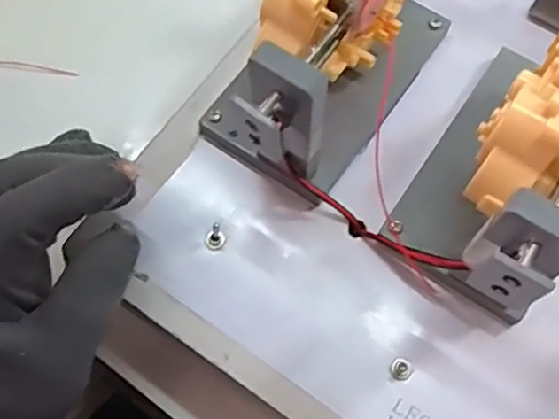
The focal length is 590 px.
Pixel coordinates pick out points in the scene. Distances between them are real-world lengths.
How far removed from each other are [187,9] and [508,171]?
30.9 centimetres

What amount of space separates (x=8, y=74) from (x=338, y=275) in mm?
313

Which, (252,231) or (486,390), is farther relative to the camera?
(252,231)

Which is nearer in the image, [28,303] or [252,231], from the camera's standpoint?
[28,303]

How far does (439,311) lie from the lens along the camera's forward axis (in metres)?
0.252

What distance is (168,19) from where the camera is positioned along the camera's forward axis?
0.444 m

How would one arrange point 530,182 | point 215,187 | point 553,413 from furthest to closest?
point 215,187 → point 553,413 → point 530,182

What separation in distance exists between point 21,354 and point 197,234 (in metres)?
0.086

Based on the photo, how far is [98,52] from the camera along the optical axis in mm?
449

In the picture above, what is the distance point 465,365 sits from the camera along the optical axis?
245 millimetres

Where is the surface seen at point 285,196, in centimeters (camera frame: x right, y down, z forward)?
(0.3, -0.6, 27.6)

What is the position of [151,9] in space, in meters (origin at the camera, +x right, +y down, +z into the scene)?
(-0.093, -0.146, 0.437)

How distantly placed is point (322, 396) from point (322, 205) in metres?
0.084

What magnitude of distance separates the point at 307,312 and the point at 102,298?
8.5 cm

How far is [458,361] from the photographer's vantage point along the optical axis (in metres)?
0.245

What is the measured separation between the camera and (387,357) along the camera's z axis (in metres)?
0.247

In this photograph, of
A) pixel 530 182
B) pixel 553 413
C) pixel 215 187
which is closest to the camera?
pixel 530 182

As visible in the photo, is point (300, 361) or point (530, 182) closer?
point (530, 182)

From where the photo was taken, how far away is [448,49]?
0.999ft

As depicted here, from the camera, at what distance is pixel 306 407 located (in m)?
0.239

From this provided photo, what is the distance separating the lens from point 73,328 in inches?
8.77

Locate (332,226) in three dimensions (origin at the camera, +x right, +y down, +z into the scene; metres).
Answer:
(0.025, 0.008, 0.270)

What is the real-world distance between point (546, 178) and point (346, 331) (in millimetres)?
100
